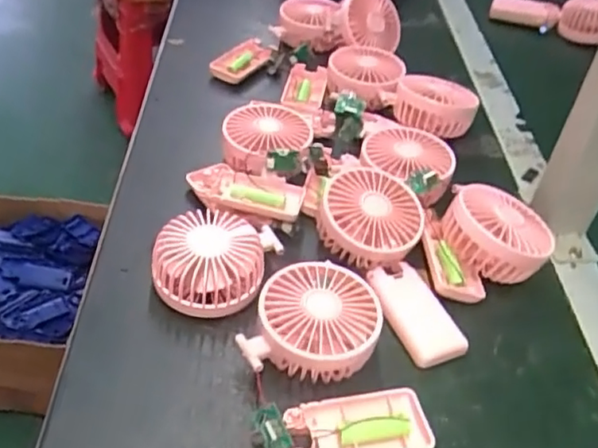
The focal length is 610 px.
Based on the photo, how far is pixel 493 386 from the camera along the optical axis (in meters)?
0.464

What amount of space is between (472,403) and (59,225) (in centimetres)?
97.3

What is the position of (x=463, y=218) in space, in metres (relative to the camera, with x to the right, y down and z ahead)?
(0.136, -0.005, 0.516)

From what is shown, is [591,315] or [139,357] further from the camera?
[591,315]

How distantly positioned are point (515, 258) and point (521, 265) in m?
0.011

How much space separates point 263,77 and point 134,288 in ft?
1.259

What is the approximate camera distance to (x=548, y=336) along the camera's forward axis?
51.1 centimetres

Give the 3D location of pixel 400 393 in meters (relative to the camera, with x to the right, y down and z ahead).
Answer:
(0.071, 0.119, 0.433)

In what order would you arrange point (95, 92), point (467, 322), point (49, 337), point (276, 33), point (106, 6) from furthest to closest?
point (95, 92) → point (106, 6) → point (49, 337) → point (276, 33) → point (467, 322)

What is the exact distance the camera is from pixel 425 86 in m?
0.697

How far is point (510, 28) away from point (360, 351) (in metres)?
0.828

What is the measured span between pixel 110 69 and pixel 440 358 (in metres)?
1.576

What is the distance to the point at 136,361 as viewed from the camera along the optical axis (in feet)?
1.434

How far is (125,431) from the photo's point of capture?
39.5cm

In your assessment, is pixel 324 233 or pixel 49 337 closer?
pixel 324 233

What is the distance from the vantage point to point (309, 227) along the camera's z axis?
56.5 cm

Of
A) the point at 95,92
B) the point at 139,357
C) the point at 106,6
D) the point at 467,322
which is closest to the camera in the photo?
the point at 139,357

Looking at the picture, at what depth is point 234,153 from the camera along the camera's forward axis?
57.3 cm

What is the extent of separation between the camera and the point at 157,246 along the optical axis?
470 millimetres

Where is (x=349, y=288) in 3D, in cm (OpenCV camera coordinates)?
(3.7, 4.8, 45.4)

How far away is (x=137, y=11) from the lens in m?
1.523

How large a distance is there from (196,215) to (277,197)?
0.272ft

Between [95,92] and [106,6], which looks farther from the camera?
[95,92]
